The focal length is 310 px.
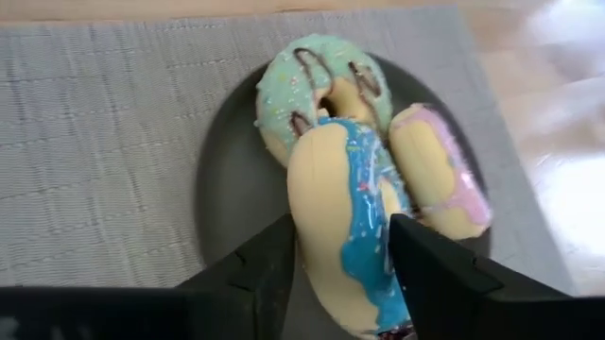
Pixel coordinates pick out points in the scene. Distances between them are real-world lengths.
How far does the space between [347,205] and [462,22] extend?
0.285 meters

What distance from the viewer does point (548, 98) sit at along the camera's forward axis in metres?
0.313

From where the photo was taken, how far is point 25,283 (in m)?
0.131

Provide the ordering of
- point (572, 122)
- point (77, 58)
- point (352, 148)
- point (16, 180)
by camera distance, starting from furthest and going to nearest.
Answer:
point (572, 122), point (77, 58), point (16, 180), point (352, 148)

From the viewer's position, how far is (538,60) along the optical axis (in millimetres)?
322

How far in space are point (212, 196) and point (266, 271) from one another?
3.92 inches

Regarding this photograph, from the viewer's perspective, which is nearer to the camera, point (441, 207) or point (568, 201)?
point (441, 207)

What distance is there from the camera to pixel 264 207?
0.560 feet

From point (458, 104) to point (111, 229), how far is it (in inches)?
10.42

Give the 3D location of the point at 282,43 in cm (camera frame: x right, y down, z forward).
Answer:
(-1.6, -8.8, 20.7)

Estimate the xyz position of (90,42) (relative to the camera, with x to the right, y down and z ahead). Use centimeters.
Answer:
(-11.6, -7.0, 16.3)

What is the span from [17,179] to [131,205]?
4.8 cm

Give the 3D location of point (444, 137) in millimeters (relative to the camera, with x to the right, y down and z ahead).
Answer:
(72, -18, 156)

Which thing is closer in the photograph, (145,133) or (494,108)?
(145,133)

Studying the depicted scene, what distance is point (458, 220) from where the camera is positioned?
6.02 inches

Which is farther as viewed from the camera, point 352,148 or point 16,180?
point 16,180

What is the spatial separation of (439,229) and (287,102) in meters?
0.101

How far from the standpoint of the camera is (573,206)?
28.6cm

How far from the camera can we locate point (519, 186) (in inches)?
10.40

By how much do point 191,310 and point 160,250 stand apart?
134 millimetres

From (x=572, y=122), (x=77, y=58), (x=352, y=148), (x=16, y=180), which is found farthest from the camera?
(x=572, y=122)

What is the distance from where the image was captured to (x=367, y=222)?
9.1cm

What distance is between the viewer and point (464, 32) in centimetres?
28.6
